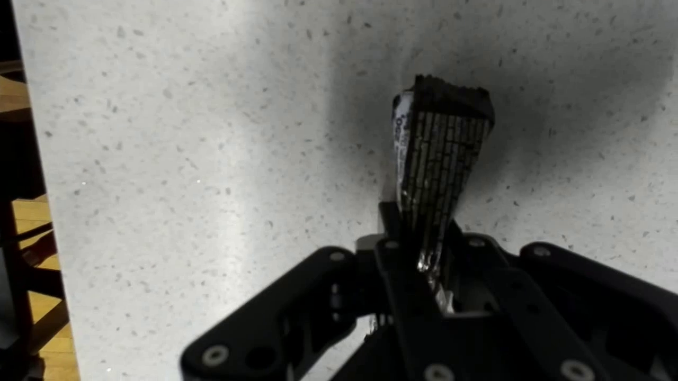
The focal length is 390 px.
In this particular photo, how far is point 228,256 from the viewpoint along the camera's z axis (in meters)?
0.180

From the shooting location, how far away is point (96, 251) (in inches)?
7.01

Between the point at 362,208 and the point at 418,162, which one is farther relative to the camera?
the point at 362,208

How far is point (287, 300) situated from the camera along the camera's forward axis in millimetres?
99

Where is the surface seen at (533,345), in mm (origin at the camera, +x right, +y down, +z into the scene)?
(38, 32, 76)

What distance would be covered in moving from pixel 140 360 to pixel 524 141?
21.4 centimetres

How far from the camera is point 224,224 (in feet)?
0.574

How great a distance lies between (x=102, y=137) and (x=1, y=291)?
0.208 meters

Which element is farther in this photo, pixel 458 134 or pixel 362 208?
pixel 362 208

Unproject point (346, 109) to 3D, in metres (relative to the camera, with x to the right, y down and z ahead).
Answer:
(0.002, -0.032, 0.159)

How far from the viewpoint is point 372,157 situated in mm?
166

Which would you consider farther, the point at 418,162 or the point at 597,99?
the point at 597,99

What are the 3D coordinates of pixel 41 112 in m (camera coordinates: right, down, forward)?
(-0.123, -0.030, 0.157)

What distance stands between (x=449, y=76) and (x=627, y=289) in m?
0.095

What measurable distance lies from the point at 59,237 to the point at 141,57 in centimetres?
9.2

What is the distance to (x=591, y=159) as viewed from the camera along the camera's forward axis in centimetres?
16.8

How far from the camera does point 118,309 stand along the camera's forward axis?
189 millimetres

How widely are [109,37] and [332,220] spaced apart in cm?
11.5

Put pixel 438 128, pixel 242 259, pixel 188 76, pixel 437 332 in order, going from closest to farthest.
1. pixel 437 332
2. pixel 438 128
3. pixel 188 76
4. pixel 242 259

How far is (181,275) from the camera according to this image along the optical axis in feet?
0.601

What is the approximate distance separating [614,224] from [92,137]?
23.3cm

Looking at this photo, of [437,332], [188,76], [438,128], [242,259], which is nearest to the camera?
[437,332]

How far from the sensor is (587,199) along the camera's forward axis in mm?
174
